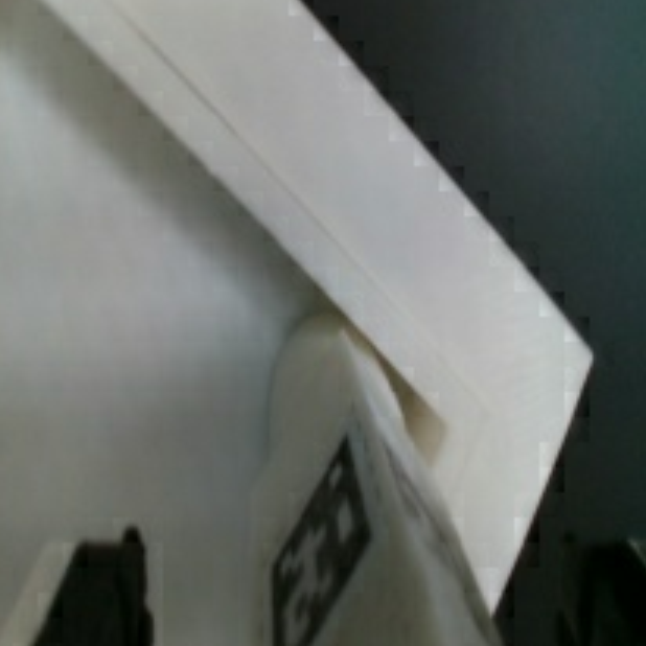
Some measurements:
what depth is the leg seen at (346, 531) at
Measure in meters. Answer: Its depth is about 0.075 m.
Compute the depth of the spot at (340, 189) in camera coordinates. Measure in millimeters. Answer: It's roughly 106 mm from the lens.
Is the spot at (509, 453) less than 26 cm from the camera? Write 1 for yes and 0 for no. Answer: 1
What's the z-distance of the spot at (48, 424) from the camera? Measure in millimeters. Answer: Roughly 130 mm from the viewpoint.
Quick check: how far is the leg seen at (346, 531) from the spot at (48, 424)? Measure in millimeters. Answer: That's roughly 93 mm.
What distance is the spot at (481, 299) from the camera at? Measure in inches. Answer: It's about 4.4 in away.
